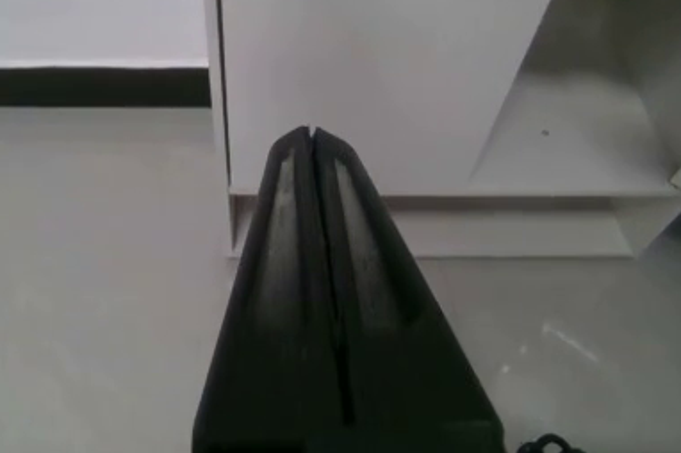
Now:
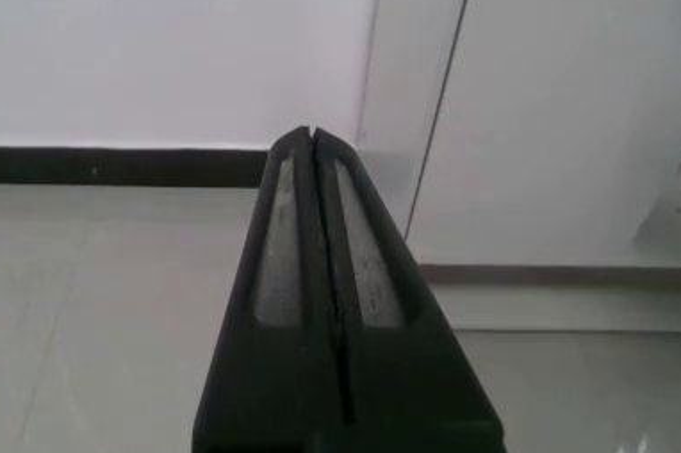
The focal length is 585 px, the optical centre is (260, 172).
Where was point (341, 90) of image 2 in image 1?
[196, 1]
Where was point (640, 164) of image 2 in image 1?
[464, 86]
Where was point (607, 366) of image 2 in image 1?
[463, 293]
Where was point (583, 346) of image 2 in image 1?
[444, 273]
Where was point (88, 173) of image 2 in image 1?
out of view
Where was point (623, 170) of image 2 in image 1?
[446, 92]
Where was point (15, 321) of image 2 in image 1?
out of view
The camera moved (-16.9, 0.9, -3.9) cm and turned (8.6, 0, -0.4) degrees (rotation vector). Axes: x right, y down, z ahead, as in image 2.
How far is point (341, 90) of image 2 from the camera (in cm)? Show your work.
Same point in image 1: (196, 1)
Lens distortion: small
With the camera's turn undone = (196, 1) rotated by (-8.6, 0, 0.4) degrees = (199, 93)
Disparity in x = 199 − 341 = -142 px
Pixels from centre = 199 − 260 = -61 px
Depth = (focal length × move right − pixels from centre × move ahead) ÷ disparity = (585 × (-16.9) − (-61) × (-3.9)) ÷ (-142) = (-9886.5 − 237.9) ÷ (-142) = -10124.4 ÷ (-142) = 71.3 cm
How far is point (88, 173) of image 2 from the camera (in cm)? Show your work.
Same point in image 1: out of view, so can't triangulate
Depth by eye ≈ 77.0 cm
